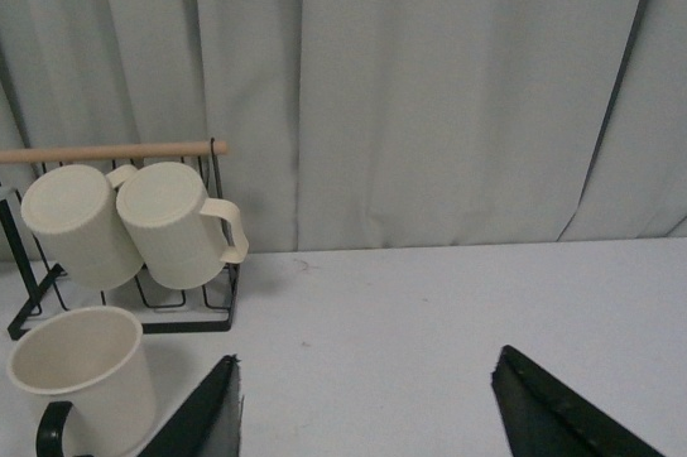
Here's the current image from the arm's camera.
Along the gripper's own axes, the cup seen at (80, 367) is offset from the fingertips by 195 mm left, 225 mm down and 235 mm forward.
